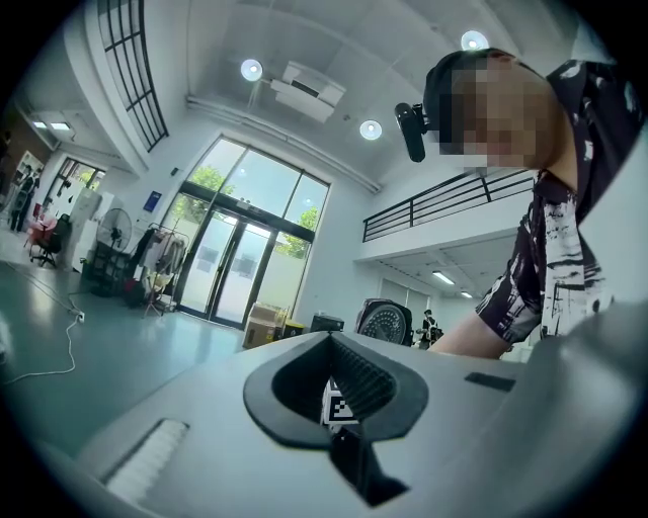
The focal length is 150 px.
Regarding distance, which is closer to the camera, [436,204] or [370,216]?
[436,204]

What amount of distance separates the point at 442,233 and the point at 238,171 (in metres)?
4.69

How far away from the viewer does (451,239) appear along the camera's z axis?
1.97 m

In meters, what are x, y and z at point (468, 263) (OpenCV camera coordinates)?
(3.402, 0.166, 2.876)

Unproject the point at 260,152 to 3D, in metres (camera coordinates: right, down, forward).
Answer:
(-1.826, -2.943, 3.628)

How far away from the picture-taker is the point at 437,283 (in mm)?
4808

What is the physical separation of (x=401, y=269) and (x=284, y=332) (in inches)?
152.29

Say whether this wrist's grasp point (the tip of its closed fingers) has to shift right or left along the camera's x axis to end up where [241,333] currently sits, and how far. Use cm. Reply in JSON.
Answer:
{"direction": "left", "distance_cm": 178.0}

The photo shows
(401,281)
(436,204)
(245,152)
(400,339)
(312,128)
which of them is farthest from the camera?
(401,281)

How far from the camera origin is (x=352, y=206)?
445.9cm

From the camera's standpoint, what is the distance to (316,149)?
360.3 centimetres

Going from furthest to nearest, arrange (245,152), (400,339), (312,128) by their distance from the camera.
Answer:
1. (312,128)
2. (245,152)
3. (400,339)

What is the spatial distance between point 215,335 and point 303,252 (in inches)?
104.45

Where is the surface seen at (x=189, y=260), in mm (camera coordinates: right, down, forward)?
(-2891, 83, 2633)

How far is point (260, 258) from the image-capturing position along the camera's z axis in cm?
337.7

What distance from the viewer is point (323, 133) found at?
13.157ft

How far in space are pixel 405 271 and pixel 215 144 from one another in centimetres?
682.2

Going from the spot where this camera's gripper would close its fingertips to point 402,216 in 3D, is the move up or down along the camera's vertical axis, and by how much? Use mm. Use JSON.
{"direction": "up", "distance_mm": 993}

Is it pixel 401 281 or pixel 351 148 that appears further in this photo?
pixel 401 281

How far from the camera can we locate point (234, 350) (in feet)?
6.49

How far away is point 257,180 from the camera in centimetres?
356.6

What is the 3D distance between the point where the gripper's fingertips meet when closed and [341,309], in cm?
395.2

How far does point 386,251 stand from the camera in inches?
125.50

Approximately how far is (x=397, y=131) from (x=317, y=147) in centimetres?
235.2

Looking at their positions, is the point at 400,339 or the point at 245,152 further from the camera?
the point at 245,152

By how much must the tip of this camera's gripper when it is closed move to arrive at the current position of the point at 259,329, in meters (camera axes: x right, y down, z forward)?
(-1.145, 1.204, 2.266)

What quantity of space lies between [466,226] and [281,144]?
457.6 centimetres
